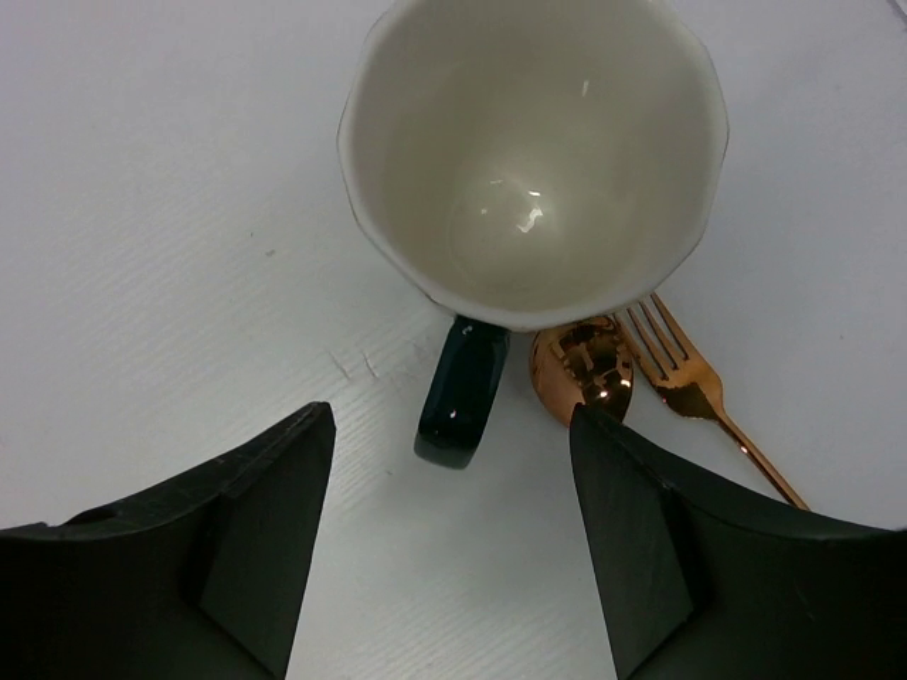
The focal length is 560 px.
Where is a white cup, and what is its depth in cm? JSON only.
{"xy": [492, 211], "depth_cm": 21.6}
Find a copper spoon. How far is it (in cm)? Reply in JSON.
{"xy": [581, 361], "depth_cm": 20.1}
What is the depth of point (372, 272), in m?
0.228
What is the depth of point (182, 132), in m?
0.233
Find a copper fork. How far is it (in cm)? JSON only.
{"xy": [682, 376], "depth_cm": 22.1}
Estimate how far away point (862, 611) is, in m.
0.046
